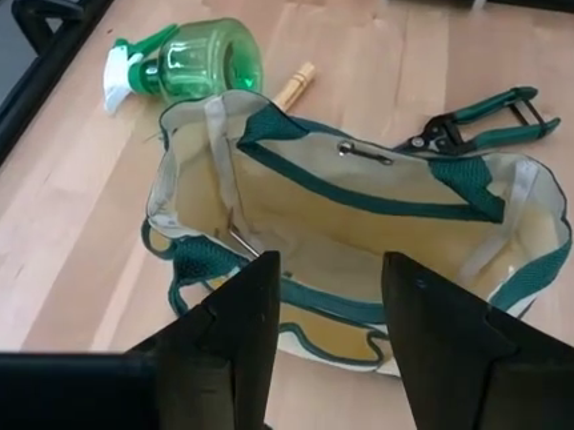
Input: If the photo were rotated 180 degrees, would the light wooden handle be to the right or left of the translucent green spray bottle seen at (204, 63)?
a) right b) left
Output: b) left
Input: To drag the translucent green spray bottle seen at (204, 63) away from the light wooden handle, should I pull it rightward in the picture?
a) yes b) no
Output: b) no
